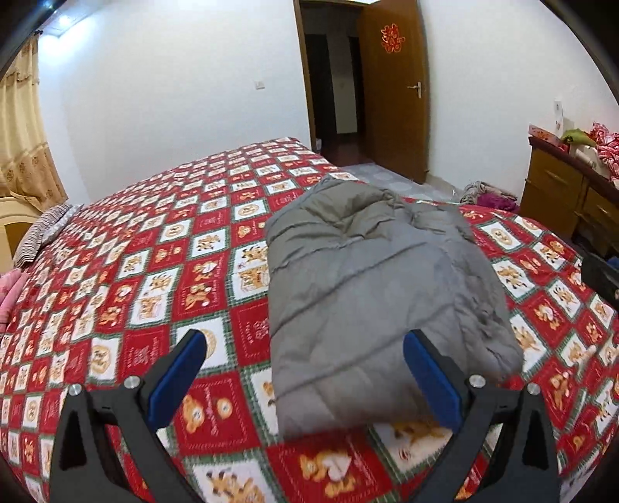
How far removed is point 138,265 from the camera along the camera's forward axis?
43.6 centimetres

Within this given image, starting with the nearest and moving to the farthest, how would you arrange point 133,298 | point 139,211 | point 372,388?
1. point 372,388
2. point 133,298
3. point 139,211

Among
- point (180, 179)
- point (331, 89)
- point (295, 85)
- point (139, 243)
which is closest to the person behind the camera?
point (139, 243)

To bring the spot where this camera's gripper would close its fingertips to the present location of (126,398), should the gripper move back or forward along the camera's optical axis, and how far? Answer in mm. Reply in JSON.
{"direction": "back", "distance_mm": 75}

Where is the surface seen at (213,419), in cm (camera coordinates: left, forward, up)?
(9.7, 20.4, -16.8)

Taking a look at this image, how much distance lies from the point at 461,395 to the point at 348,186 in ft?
1.004

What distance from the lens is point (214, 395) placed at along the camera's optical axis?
0.744 feet

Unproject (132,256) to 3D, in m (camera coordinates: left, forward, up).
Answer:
(0.410, 0.466, 0.018)

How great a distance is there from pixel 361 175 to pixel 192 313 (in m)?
2.349

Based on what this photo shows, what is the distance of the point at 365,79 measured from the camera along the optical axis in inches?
81.00

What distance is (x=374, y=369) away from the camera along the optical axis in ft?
0.481

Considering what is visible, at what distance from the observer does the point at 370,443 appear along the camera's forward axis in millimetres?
175

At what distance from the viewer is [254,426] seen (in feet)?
0.654

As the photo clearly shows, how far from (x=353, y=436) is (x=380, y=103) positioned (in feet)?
9.182

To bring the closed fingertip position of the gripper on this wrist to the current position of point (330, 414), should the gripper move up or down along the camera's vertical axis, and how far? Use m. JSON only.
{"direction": "down", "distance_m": 0.077}

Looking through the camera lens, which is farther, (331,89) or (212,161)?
(331,89)

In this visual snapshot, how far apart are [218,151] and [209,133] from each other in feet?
0.695

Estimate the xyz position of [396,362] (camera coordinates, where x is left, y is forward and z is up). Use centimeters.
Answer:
(-6.3, 14.1, -6.6)

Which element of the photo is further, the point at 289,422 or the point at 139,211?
the point at 139,211

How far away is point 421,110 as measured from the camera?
5.264 ft

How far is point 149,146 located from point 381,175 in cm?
236.6

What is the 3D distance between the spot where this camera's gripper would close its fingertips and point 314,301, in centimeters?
7.7

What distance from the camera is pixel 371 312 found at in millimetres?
173

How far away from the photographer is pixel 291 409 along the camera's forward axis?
0.166 m

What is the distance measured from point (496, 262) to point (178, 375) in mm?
446

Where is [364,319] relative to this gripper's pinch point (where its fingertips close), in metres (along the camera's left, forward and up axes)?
(-0.047, 0.041, -0.007)

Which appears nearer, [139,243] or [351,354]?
[351,354]
